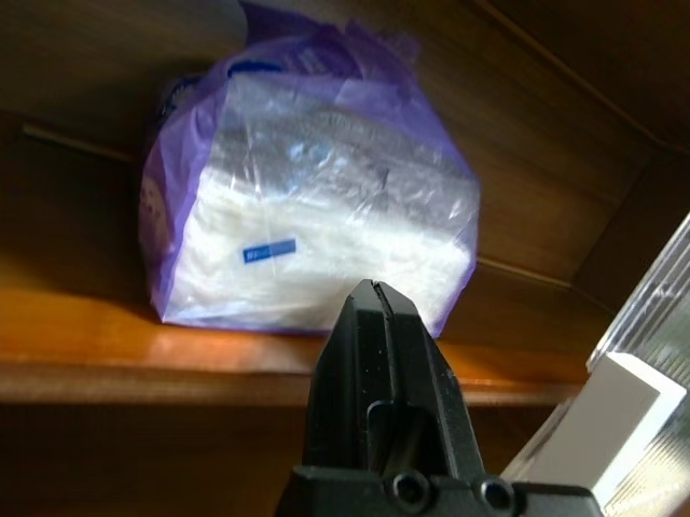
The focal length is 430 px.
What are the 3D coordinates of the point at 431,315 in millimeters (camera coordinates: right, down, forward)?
(30, 19, 146)

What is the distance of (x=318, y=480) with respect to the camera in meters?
0.055

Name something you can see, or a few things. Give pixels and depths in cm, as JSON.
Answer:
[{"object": "box", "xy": [312, 205], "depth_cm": 11.2}]

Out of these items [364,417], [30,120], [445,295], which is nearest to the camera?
[364,417]

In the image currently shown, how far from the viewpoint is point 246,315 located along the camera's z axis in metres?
0.122

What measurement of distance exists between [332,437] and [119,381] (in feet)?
0.212

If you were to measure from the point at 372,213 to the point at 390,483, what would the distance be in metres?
0.076

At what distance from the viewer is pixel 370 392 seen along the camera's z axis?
0.229ft

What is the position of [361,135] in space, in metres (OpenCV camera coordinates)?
(0.005, -0.036, 0.121)

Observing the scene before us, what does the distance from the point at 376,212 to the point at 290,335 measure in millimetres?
44

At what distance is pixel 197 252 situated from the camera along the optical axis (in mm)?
116

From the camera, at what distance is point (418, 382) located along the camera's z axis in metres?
0.075

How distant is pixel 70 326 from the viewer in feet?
0.368

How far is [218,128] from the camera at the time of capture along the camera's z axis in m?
0.105

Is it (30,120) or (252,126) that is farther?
(30,120)

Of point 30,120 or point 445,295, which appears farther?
point 30,120

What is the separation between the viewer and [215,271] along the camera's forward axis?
119 millimetres

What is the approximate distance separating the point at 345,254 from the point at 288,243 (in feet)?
0.055
